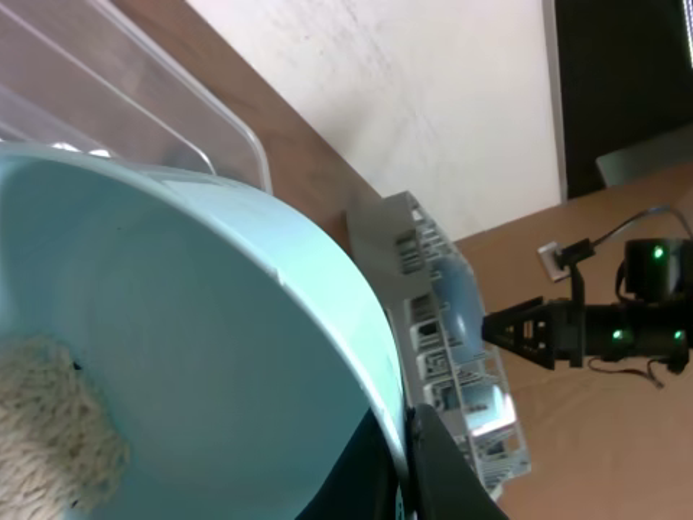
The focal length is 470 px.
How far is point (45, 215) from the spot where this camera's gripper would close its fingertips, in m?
0.089

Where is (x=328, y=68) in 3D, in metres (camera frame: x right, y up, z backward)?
(-0.022, 0.247, -0.611)

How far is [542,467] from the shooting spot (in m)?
1.015

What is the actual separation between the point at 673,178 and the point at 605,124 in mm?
327

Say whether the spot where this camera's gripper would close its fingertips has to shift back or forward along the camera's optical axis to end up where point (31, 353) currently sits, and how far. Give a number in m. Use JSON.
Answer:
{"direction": "forward", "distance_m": 0.035}

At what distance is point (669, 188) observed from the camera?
3.416ft

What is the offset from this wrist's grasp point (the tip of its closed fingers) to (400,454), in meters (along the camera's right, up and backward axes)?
(-0.001, 0.005, 0.026)

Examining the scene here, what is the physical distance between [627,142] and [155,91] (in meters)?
1.001

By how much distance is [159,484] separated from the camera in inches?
5.44

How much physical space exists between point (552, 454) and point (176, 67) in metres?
1.087

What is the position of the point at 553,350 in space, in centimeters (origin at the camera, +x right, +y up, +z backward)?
(20.5, -8.9, -44.3)

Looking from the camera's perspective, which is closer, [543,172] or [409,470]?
[409,470]

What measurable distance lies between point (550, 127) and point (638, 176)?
40.4cm

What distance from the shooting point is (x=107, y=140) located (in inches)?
12.26

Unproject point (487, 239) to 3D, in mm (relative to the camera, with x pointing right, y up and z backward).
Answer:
(373, 55, -1206)

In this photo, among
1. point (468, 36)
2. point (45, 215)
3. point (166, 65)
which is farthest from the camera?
point (468, 36)

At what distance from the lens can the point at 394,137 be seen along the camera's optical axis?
2.534 ft

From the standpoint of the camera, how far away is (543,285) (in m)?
1.113

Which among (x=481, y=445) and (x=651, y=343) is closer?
(x=651, y=343)

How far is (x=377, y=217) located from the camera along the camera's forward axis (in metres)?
0.699

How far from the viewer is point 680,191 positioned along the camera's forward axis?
102.8cm

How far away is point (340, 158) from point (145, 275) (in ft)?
2.259

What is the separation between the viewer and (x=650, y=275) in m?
0.442

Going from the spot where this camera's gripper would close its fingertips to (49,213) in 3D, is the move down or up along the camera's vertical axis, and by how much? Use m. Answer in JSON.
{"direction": "up", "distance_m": 0.044}

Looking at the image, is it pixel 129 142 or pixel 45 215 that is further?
pixel 129 142

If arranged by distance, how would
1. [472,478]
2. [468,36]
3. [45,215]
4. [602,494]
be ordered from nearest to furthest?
[472,478] < [45,215] < [468,36] < [602,494]

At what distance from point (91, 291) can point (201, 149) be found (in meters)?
0.196
